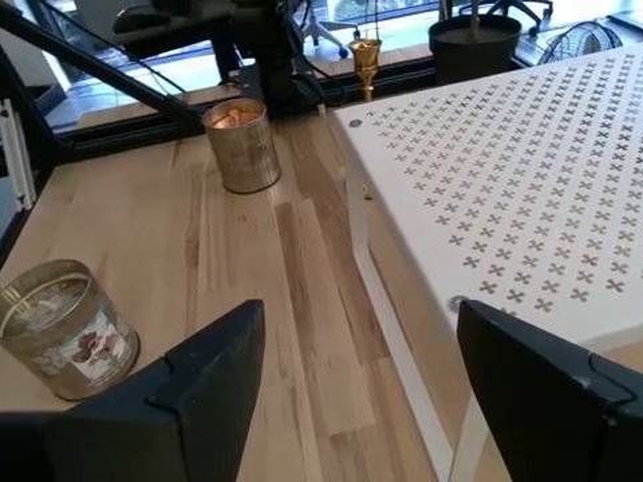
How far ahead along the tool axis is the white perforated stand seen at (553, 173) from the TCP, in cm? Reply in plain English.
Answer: The forward distance from the fingertips along the gripper's axis to the white perforated stand seen at (553, 173) is 14.2 cm.
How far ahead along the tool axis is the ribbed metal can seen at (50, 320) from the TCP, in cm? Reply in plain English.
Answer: The forward distance from the fingertips along the gripper's axis to the ribbed metal can seen at (50, 320) is 18.5 cm.
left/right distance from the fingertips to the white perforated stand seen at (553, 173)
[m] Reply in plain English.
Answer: Taken left-right from the claw, the white perforated stand seen at (553, 173) is located 0.114 m right.
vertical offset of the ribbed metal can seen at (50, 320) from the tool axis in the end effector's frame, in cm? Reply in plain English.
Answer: In gripper coordinates, the vertical correction needed to align with the ribbed metal can seen at (50, 320) is 11.4 cm down.
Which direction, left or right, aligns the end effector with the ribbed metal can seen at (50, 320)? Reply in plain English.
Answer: Relative to the end effector, the ribbed metal can seen at (50, 320) falls on the left.
